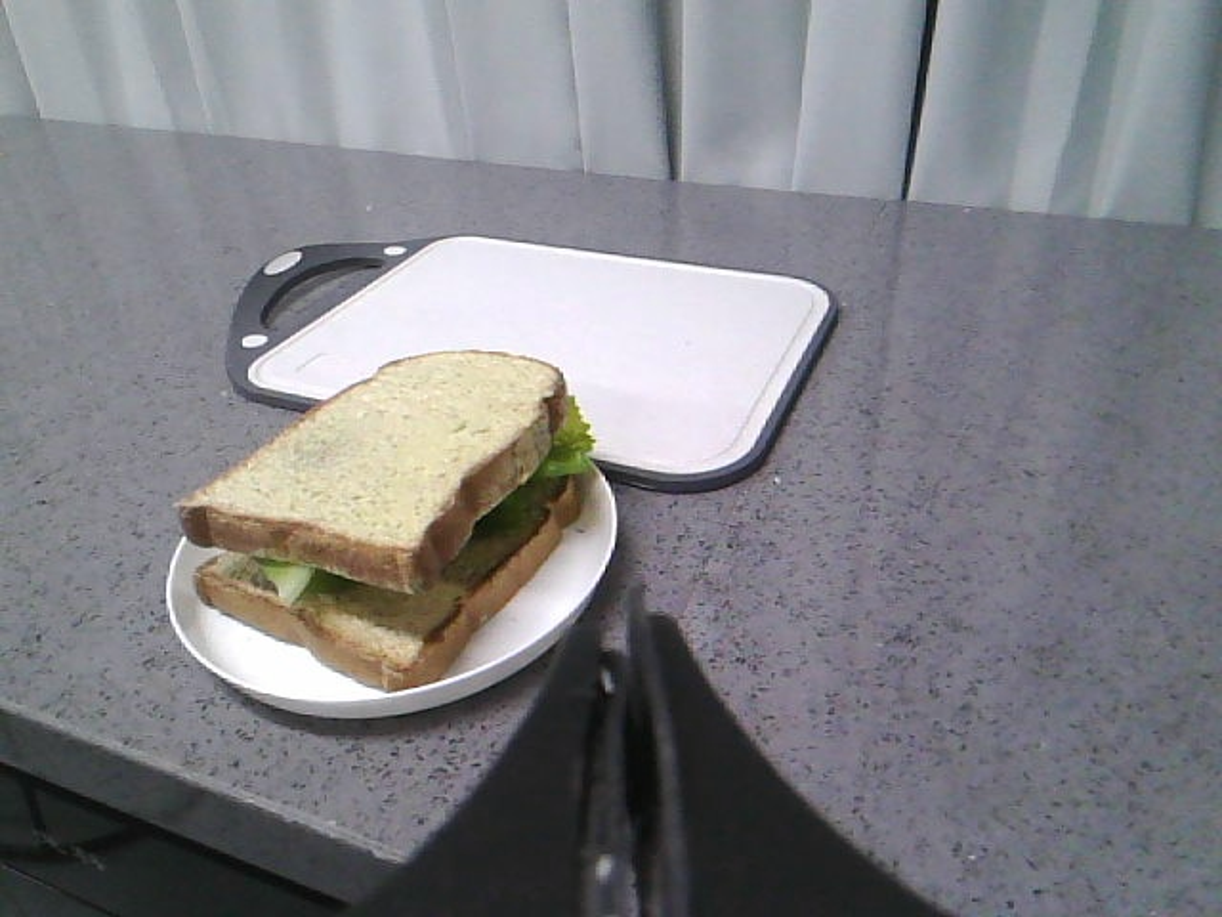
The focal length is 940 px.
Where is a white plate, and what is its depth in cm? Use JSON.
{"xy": [264, 667], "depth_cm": 35.8}
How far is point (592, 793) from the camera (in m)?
0.078
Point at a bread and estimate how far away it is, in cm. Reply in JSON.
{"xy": [451, 428], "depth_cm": 37.8}
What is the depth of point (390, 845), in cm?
30.0
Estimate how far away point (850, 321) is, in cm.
58.4
